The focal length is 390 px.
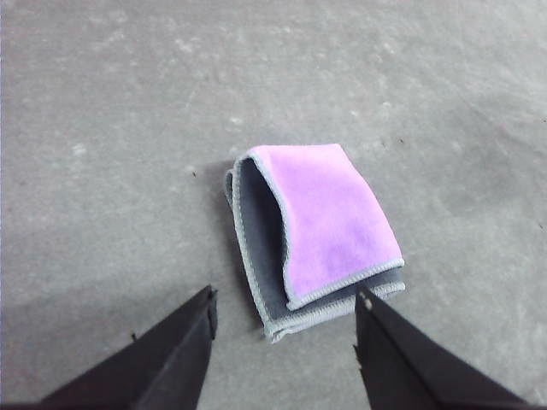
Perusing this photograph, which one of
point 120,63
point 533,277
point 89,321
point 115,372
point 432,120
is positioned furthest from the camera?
point 432,120

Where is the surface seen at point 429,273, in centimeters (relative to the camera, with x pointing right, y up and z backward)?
(12.3, -5.9, -33.1)

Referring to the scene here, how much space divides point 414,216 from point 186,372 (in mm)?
301

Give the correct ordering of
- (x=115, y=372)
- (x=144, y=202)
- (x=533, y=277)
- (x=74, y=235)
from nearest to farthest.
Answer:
(x=115, y=372) < (x=74, y=235) < (x=144, y=202) < (x=533, y=277)

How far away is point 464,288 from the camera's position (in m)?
0.34

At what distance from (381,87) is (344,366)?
302mm

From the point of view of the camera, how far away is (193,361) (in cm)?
9.8

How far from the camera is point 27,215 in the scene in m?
0.25

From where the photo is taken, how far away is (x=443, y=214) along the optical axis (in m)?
0.37

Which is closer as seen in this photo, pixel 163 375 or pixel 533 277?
pixel 163 375

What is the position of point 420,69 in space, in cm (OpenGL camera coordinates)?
(16.7, 16.6, -48.0)

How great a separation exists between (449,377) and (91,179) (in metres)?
0.26

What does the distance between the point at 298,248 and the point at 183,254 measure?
0.273 feet

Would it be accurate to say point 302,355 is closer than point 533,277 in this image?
Yes

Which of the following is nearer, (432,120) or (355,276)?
(355,276)

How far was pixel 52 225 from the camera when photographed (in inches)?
9.86

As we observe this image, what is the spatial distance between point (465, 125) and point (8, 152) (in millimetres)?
446

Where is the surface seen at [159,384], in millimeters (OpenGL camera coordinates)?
(-25, -36, -78)

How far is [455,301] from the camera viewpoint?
12.85 inches

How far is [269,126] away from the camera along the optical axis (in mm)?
352

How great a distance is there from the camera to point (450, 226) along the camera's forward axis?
0.37 meters

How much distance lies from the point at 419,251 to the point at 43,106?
1.051 feet

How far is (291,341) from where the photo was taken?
0.27 meters
